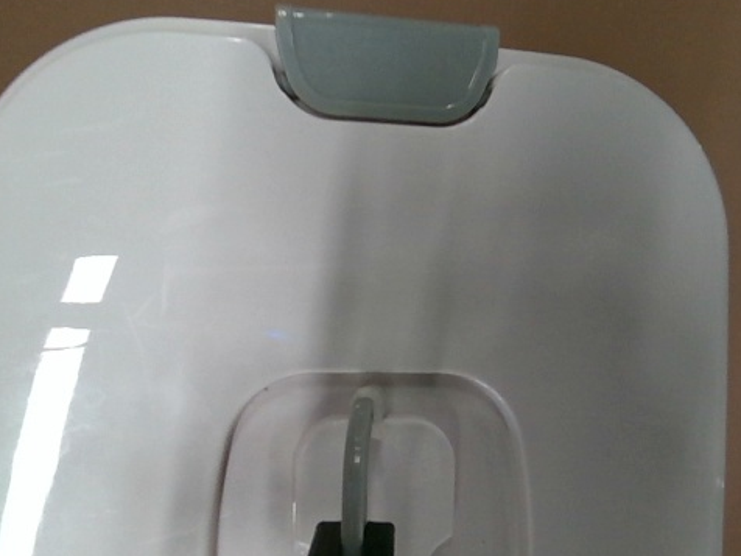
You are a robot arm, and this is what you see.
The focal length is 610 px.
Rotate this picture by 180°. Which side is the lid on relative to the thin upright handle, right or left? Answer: left
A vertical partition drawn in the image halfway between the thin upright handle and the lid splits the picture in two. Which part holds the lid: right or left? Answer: right
